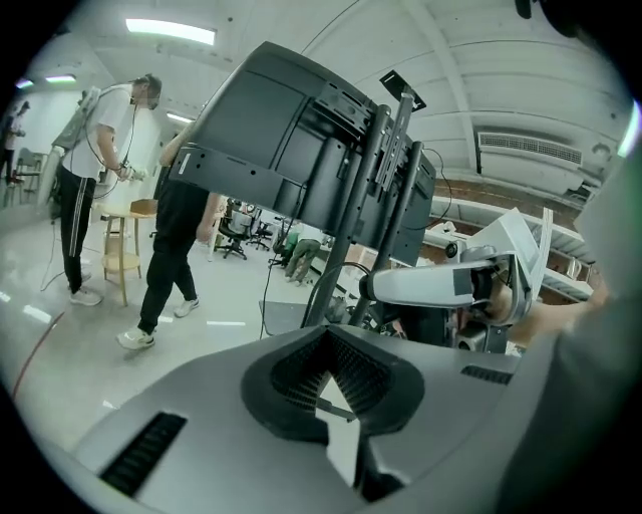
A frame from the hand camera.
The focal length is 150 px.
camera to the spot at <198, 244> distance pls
Roughly 2.6 m
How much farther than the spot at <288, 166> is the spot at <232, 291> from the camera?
Roughly 1.2 m
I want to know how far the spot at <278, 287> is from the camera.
Roughly 2.3 m
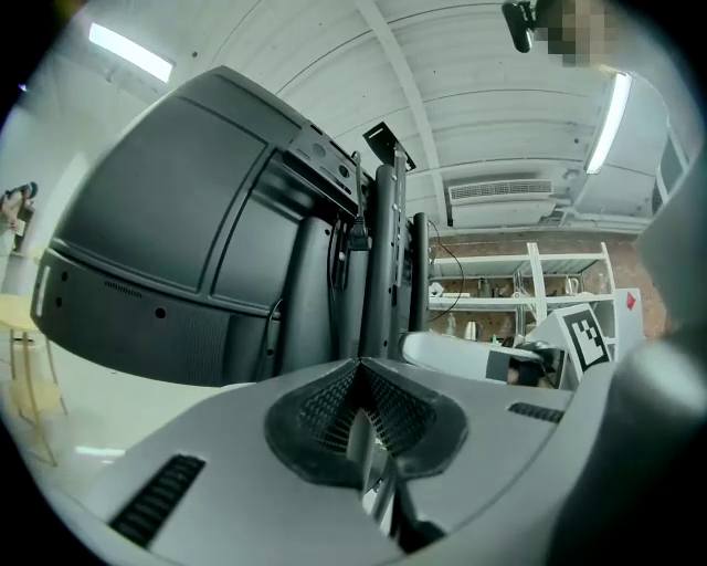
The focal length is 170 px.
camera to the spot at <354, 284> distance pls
Roughly 0.4 m
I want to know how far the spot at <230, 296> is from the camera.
Roughly 0.2 m
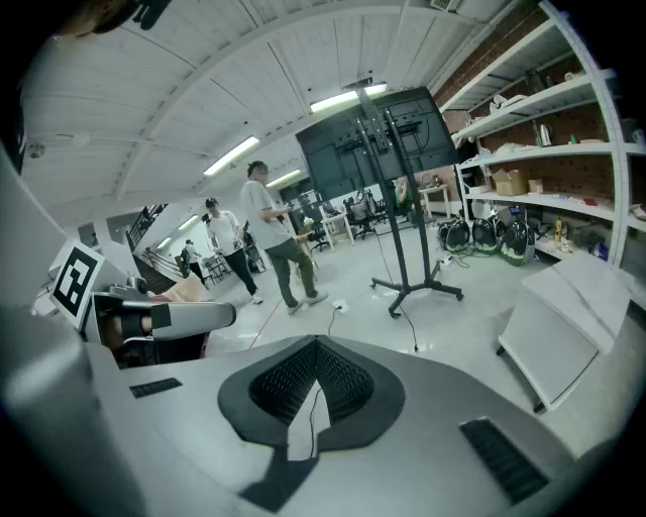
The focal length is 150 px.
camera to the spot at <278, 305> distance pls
Roughly 2.1 m
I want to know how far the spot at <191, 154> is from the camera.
Roughly 2.0 m
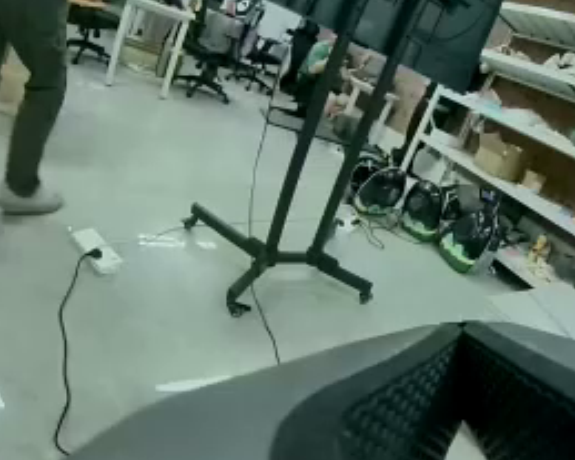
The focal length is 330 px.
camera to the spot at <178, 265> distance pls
Roughly 1.5 m
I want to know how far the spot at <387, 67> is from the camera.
Roughly 1.1 m
